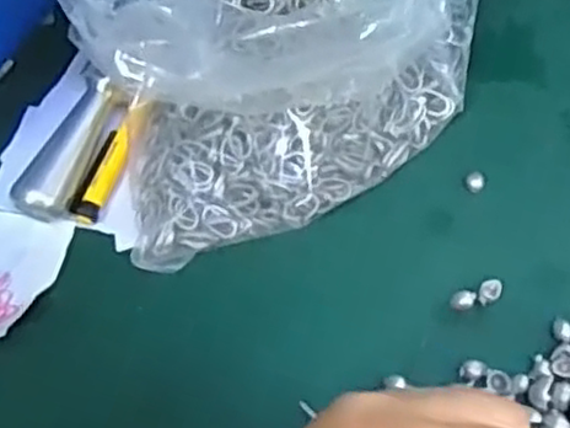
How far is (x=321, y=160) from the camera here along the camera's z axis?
329 mm

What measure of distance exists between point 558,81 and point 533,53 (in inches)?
0.70

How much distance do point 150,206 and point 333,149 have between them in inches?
3.00

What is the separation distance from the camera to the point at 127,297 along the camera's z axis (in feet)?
1.092

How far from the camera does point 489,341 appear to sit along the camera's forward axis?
303mm

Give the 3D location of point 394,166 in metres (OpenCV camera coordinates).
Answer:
(0.045, -0.019, 0.332)

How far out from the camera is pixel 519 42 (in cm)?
35.2

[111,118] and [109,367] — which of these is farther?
[111,118]

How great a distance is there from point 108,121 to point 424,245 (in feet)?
0.468

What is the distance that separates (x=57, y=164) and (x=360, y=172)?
12.2 centimetres

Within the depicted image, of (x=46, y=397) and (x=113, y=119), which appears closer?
(x=46, y=397)

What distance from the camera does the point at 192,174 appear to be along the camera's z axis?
0.331 m

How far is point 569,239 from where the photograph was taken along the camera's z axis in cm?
31.6

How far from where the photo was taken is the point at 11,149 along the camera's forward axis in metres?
0.371

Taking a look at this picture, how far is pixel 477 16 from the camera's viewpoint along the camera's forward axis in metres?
0.355

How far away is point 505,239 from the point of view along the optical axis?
0.319 meters

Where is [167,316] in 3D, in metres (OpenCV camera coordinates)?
(-0.044, 0.039, 0.329)

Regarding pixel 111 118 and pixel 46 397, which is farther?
pixel 111 118

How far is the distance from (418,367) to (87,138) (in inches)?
6.46

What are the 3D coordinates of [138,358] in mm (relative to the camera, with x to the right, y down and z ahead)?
(-53, 53, 322)
